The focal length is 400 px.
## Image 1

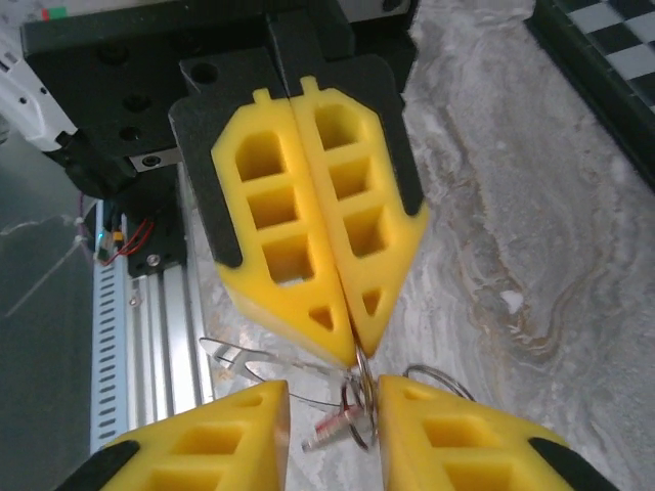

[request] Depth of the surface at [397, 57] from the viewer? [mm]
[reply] about 127 millimeters
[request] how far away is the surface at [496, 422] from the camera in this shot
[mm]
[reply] about 68 millimeters
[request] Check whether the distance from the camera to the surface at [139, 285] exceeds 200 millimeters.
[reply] yes
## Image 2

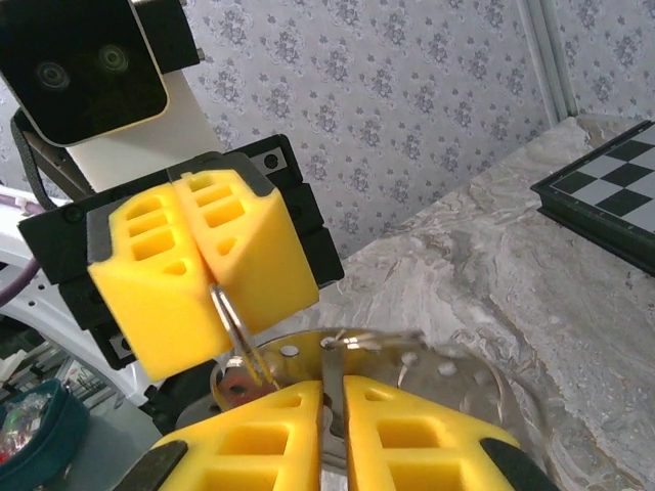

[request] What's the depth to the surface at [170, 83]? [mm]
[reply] about 145 millimeters
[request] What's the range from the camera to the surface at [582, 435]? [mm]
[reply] about 329 millimeters
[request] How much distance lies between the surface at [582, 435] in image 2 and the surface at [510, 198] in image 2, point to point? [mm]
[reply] about 396 millimeters
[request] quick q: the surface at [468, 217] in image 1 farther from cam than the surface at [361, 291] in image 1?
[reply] yes
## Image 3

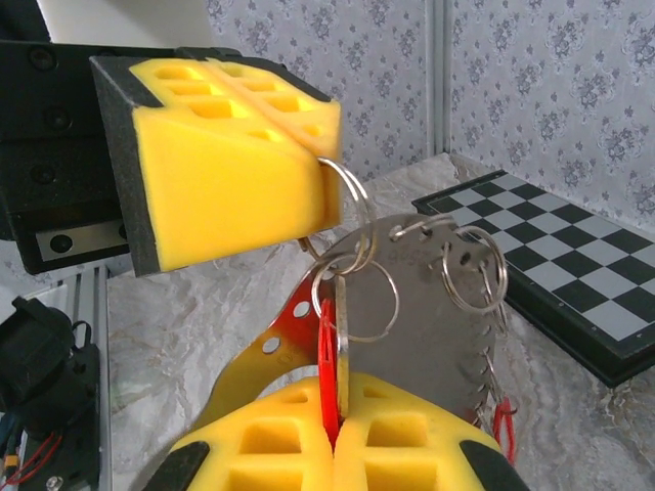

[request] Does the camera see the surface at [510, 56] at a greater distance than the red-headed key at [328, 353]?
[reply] yes
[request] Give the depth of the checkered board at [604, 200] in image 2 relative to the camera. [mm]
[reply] about 470 millimeters
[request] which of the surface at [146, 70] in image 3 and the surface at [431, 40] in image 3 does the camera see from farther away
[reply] the surface at [431, 40] in image 3
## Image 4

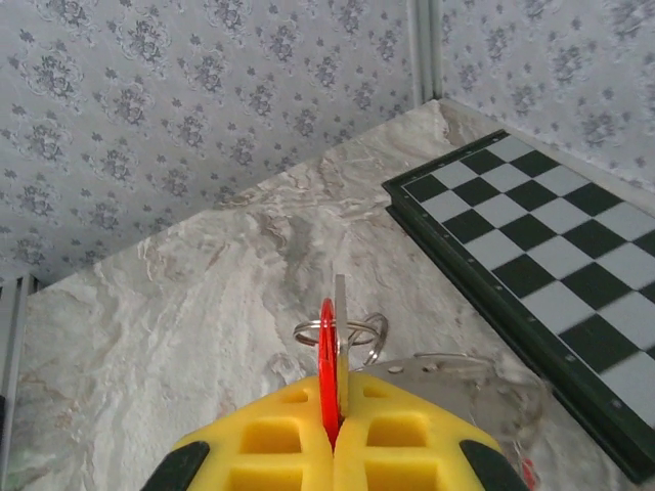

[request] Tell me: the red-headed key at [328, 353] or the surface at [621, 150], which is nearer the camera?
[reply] the red-headed key at [328, 353]
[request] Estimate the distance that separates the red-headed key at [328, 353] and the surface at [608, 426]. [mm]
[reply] about 304 millimeters
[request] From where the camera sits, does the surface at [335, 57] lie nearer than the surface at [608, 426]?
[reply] no
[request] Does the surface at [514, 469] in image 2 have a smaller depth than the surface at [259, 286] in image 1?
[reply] yes
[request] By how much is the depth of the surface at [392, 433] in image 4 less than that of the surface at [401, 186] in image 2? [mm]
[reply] 709 millimeters
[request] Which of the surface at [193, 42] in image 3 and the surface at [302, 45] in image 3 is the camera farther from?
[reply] the surface at [302, 45] in image 3
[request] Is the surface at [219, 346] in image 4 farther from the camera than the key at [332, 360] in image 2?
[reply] yes
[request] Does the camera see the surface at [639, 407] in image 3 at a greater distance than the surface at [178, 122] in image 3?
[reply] yes
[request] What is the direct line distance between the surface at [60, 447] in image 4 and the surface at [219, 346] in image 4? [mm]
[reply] about 175 millimeters
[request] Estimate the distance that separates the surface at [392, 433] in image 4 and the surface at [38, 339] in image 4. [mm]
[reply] about 572 millimeters
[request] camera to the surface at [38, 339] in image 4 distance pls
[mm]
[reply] about 495 millimeters
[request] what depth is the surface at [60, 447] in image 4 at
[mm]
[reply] about 387 millimeters
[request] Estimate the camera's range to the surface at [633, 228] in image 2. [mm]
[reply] about 414 millimeters
